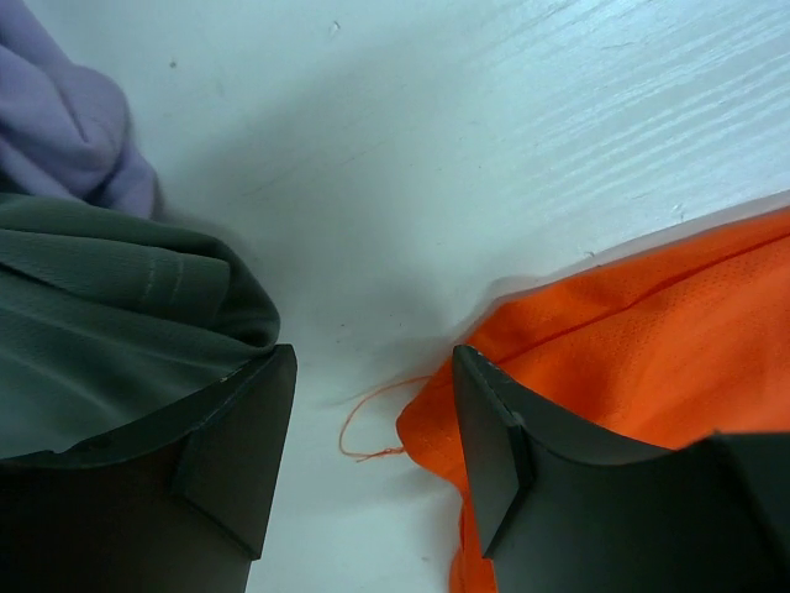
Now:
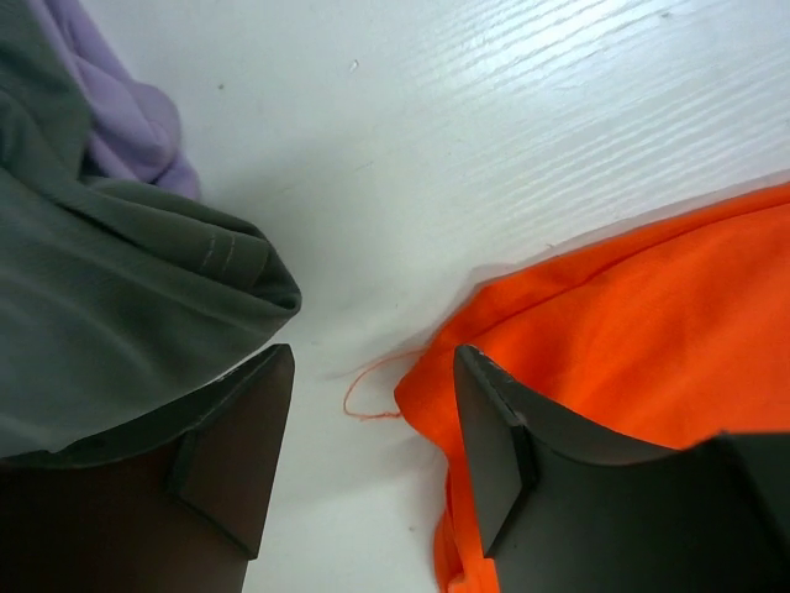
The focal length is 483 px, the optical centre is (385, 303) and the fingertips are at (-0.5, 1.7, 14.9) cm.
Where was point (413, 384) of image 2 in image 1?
[419, 415]
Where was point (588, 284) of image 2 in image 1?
[639, 307]
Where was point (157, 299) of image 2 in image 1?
[95, 341]
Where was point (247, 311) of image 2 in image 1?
[209, 350]
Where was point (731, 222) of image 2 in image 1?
out of view
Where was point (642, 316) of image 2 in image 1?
[709, 345]
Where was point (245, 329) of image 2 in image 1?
[210, 368]
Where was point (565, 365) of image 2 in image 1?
[607, 403]
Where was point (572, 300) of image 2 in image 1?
[617, 327]
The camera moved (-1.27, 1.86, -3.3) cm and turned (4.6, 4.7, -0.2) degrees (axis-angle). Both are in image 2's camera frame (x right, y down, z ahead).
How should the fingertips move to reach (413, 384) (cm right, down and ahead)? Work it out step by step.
In image 1: (419, 415)
Lens distortion: small
Corrected for the turn = (419, 415) rotated by (-4.6, -4.7, 0.2) degrees = (379, 456)
Disparity in y = 456 - 384 = 72 px
Pixels from centre = 456 - 303 = 153 px
Depth = (focal length * move down - pixels from centre * move ahead) / disparity = (483 * 1.86 - 153 * (-3.3)) / 72 = (898.38 - (-504.9)) / 72 = 1403.28 / 72 = 19.5 cm
Right of the camera = (x - centre x) * depth / focal length = (413 - 385) * 19.5 / 483 = 1.1 cm
Down from the camera = (y - centre y) * depth / focal length = (384 - 303) * 19.5 / 483 = 3.3 cm
From the fingertips = (right, down, depth) - fingertips = (1.1, 3.3, 19.5) - (-0.5, 1.7, 14.9) = (1.6, 1.6, 4.6) cm
Between the fingers? no
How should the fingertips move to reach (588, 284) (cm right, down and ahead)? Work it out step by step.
In image 1: (639, 307)
Lens distortion: small
Corrected for the turn = (639, 307) rotated by (-4.6, -4.7, 0.2) degrees = (591, 346)
Disparity in y = 346 - 284 = 62 px
Pixels from centre = 346 - 303 = 43 px
Depth = (focal length * move down - pixels from centre * move ahead) / disparity = (483 * 1.86 - 43 * (-3.3)) / 62 = (898.38 - (-141.9)) / 62 = 1040.28 / 62 = 16.8 cm
Right of the camera = (x - centre x) * depth / focal length = (588 - 385) * 16.8 / 483 = 7.1 cm
Down from the camera = (y - centre y) * depth / focal length = (284 - 303) * 16.8 / 483 = -0.7 cm
From the fingertips = (right, down, depth) - fingertips = (7.1, -0.7, 16.8) - (-0.5, 1.7, 14.9) = (7.6, -2.4, 1.9) cm
Between the fingers? no
